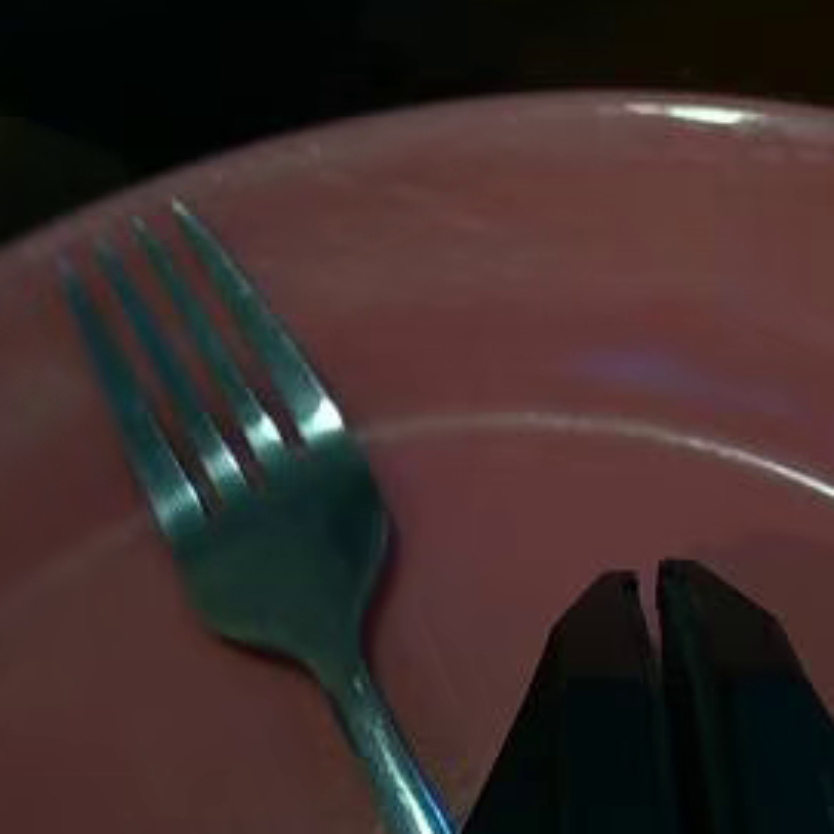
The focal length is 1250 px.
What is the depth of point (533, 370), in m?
0.141
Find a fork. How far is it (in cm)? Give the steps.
Position in the image: (275, 540)
Edge pixels: (195, 606), (389, 520)
Size in the image = sqrt((389 - 195)**2 + (606 - 520)**2) = 212 px
Real size ~ 2.2 cm
Distance = focal length * real size / size in the image = 1250 * 2.2 / 212 = 13.0 cm
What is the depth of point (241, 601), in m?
0.129
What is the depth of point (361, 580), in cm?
12.7
